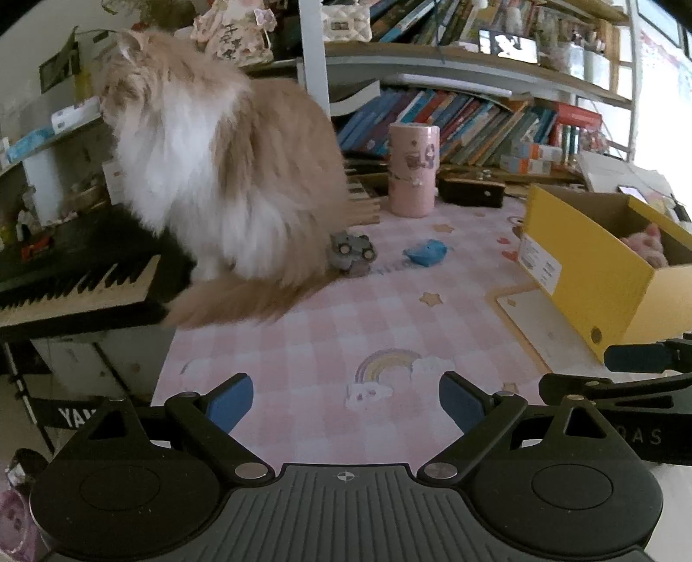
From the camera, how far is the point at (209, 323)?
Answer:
33.9 cm
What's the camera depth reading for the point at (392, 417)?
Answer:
23.8 cm
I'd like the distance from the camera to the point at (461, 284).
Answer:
37.6 cm
